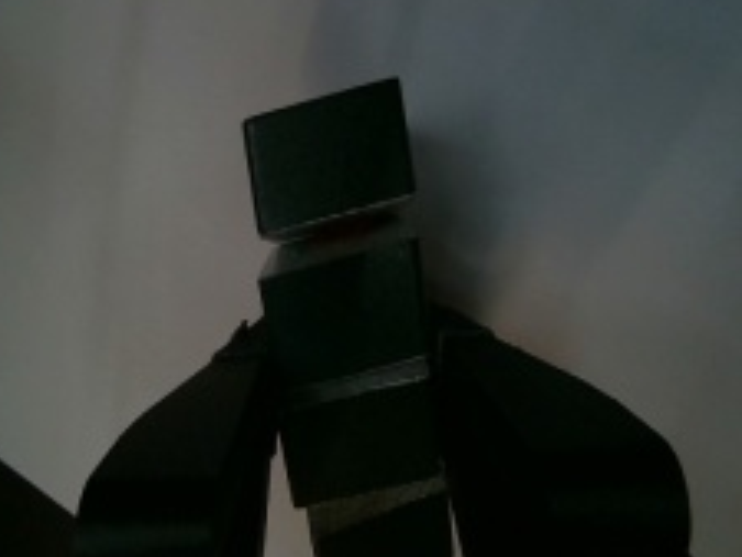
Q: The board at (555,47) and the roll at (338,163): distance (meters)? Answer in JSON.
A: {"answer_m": 0.080}
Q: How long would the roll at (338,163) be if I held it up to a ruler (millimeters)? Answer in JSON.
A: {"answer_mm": 34}
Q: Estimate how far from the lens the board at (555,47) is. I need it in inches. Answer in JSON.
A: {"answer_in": 5.8}
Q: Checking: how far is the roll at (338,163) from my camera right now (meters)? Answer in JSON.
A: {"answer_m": 0.112}
